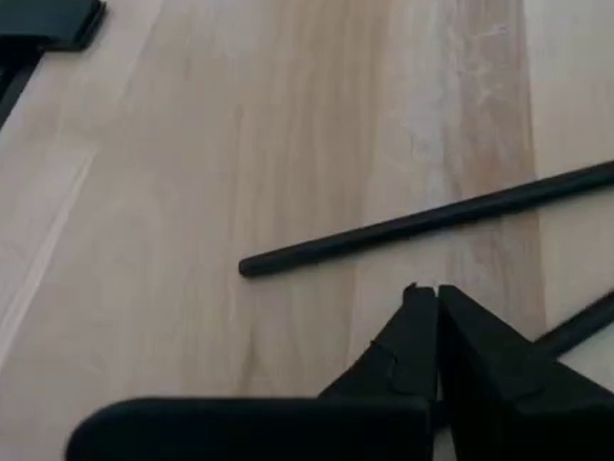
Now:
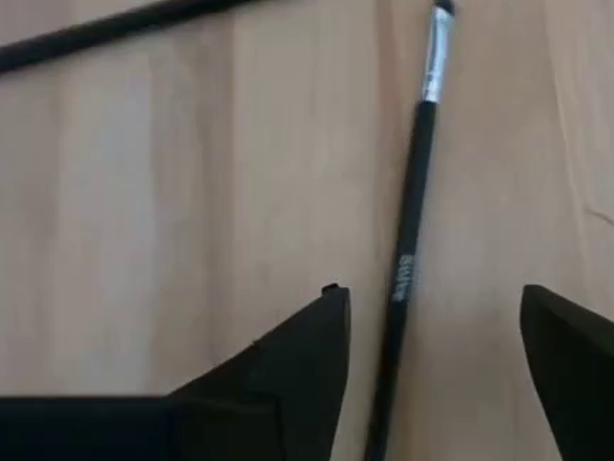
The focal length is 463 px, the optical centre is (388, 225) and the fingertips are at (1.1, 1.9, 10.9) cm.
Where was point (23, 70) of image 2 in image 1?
[315, 264]
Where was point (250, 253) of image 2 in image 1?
out of view
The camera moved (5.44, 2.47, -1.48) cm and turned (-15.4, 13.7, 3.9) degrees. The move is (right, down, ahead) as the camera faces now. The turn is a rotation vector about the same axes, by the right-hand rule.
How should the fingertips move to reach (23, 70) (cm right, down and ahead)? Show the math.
Same point in image 1: (315, 264)
Lens distortion: small
With the camera's turn undone = (315, 264) rotated by (15.4, -13.7, -3.9) degrees = (191, 146)
Disparity in x = 191 - 23 = 168 px
Pixels from centre = 191 - 388 = -197 px
Depth = (focal length * move right - pixels from centre * move ahead) / disparity = (463 * 5.44 - (-197) * (-1.48)) / 168 = (2518.72 - 291.56) / 168 = 2227.16 / 168 = 13.3 cm
Right of the camera = (x - centre x) * depth / focal length = (23 - 388) * 13.3 / 463 = -10.5 cm
Down from the camera = (y - centre y) * depth / focal length = (70 - 225) * 13.3 / 463 = -4.5 cm
Offset = (right, down, depth) - fingertips = (-10.5, -4.5, 13.3) - (1.1, 1.9, 10.9) = (-11.6, -6.4, 2.4) cm
Between the fingers? no
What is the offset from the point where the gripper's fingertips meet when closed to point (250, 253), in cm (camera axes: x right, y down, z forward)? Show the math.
Same point in image 1: out of view, so can't triangulate
Estimated depth ~ 12.3 cm
Right of the camera = (x - centre x) * depth / focal length = (250 - 388) * 12.3 / 463 = -3.7 cm
Down from the camera = (y - centre y) * depth / focal length = (253 - 225) * 12.3 / 463 = 0.7 cm
Offset = (right, down, depth) - fingertips = (-3.7, 0.7, 12.3) - (1.1, 1.9, 10.9) = (-4.8, -1.2, 1.4) cm
Between the fingers? no
